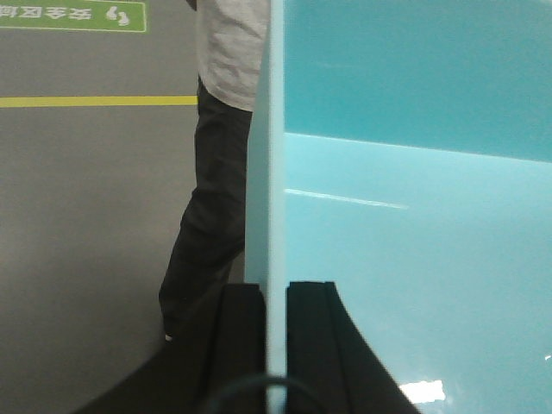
What's the depth of the surface at column 128, row 328 in this frame? (in mm) A rough figure will do. Reply in plain English. The camera sees the surface at column 128, row 328 at a depth of 1210 millimeters.
What's the camera's distance to the bin at column 414, row 259? (in mm) A rough figure will do. Reply in plain English. The distance from the camera to the bin at column 414, row 259 is 220 millimeters.
Taking 35 millimeters as the threshold, is the surface at column 217, row 341 beyond it from the camera? yep
how far away is the surface at column 511, row 18 from the camera in this shot
(in mm) A rough figure will do. Reply in plain English. From where the picture was taken, the surface at column 511, row 18 is about 203 millimeters away.
Please tell me the depth of the surface at column 82, row 230 as seen from the camera. (in mm) A rough figure will do. Reply in plain English. Measured from the camera, the surface at column 82, row 230 is 1414 millimeters away.
How far off is the surface at column 125, row 186 from whoever took this picture? (in mm) A rough figure will do. Reply in plain English. The depth of the surface at column 125, row 186 is 1581 millimeters.
From this vantage point, how far off is the surface at column 467, row 178? (in mm) A rough figure will do. Reply in plain English. The depth of the surface at column 467, row 178 is 245 millimeters.
